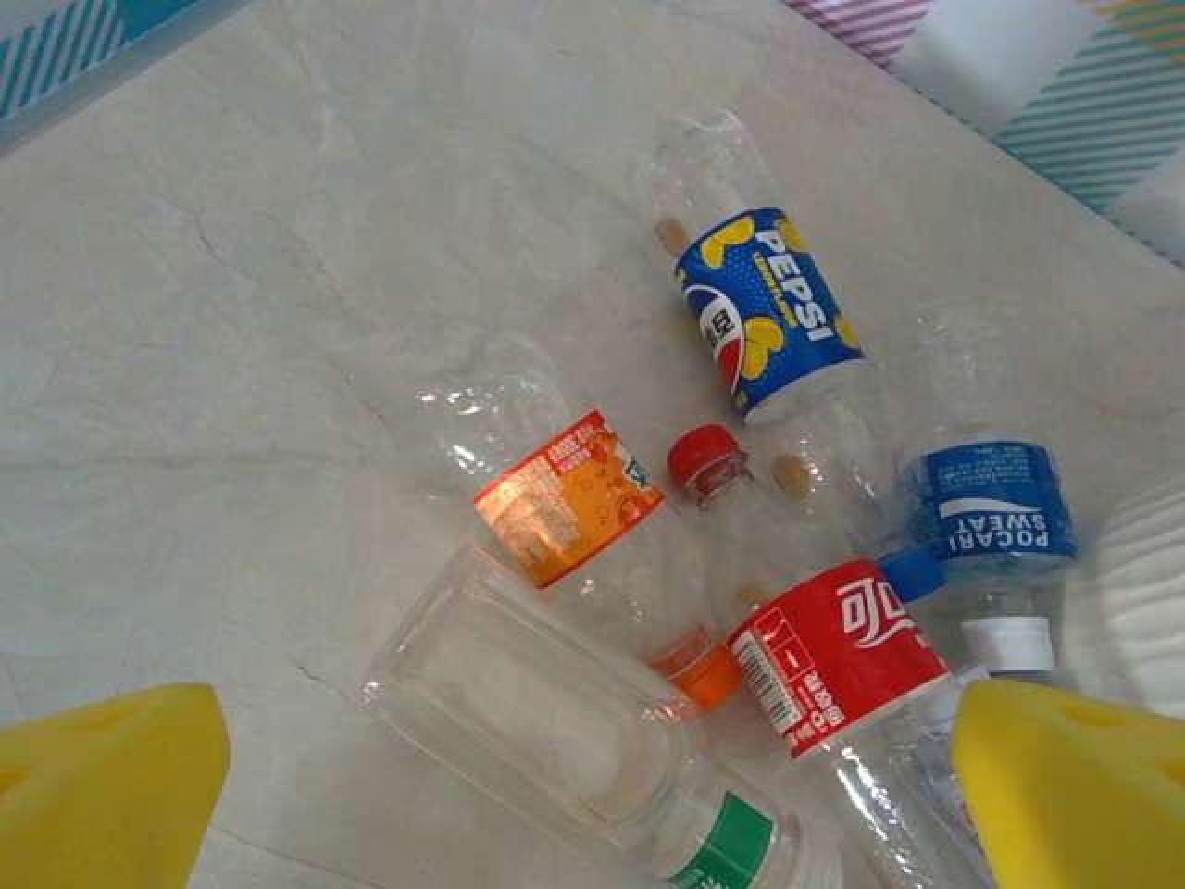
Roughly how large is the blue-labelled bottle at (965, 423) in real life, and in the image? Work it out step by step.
Actual span: about 12.1 cm
Endpoints: (936, 305), (1005, 578)
Span in the image = sqrt((1005 - 936)^2 + (578 - 305)^2) = 282 px
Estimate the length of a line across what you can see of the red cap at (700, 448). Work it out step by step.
Actual span: about 2.8 cm
Endpoints: (669, 470), (726, 432)
Span in the image = sqrt((726 - 669)^2 + (470 - 432)^2) = 69 px
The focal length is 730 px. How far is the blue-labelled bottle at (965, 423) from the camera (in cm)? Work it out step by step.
Distance = focal length * actual span / span in the image = 730 * 12.1 / 282 = 31.3 cm
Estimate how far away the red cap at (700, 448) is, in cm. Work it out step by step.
Distance = focal length * actual span / span in the image = 730 * 2.8 / 69 = 29.6 cm
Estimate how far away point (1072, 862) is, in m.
0.072
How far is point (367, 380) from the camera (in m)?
0.301
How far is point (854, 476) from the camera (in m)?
0.288
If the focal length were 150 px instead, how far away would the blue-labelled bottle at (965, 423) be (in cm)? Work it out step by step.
Distance = focal length * actual span / span in the image = 150 * 12.1 / 282 = 6.4 cm
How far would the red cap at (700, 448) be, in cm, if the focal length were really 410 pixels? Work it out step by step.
Distance = focal length * actual span / span in the image = 410 * 2.8 / 69 = 16.6 cm
